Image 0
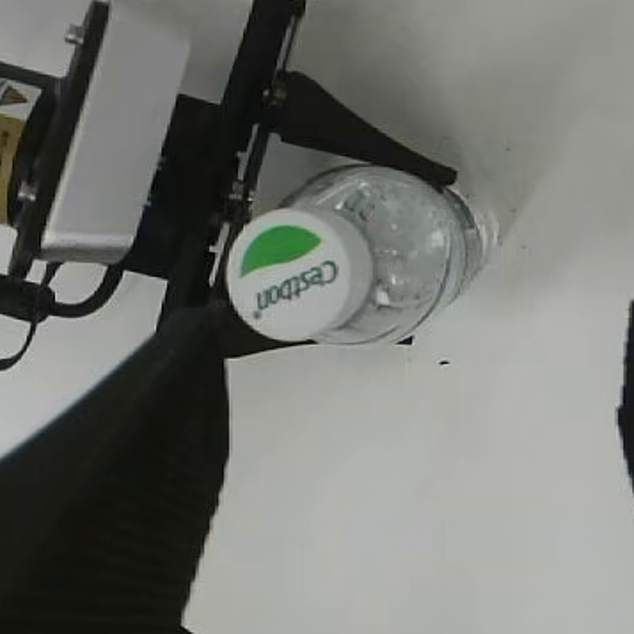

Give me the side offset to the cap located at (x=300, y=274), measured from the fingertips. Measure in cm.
2.8 centimeters left
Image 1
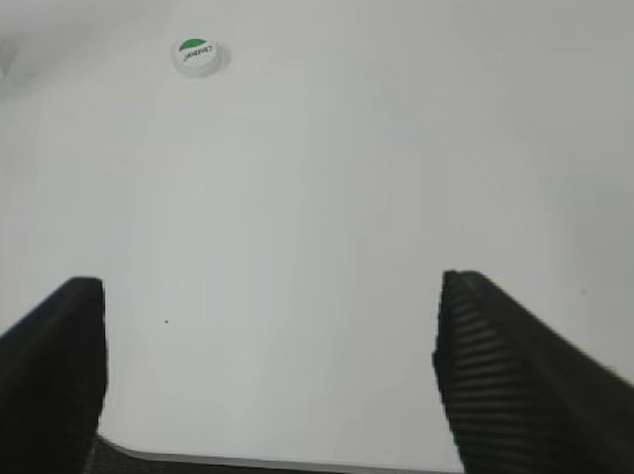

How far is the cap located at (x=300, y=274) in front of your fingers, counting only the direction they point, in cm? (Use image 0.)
around 7.8 centimeters
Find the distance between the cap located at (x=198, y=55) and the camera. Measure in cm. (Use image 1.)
around 48.0 centimeters
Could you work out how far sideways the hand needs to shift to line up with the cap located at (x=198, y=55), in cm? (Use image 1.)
4.8 centimeters left
